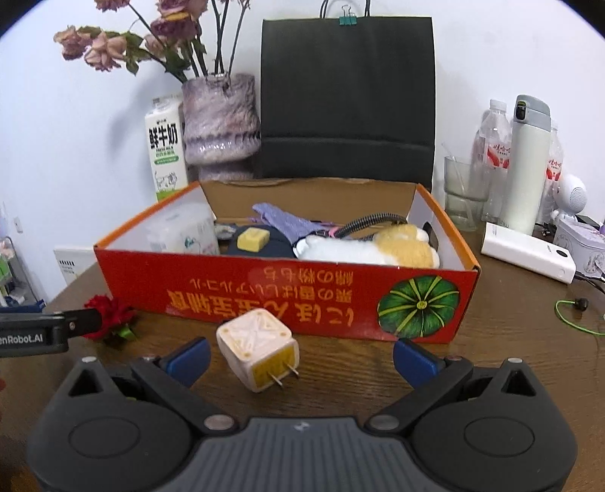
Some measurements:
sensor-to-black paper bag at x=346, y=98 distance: 34 cm.
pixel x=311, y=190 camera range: 39 cm.
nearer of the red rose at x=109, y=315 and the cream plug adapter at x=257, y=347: The cream plug adapter.
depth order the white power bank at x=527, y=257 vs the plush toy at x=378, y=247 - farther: The white power bank.
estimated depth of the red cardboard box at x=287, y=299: 20 cm.
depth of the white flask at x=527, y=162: 28 cm.
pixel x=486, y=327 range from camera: 22 cm.
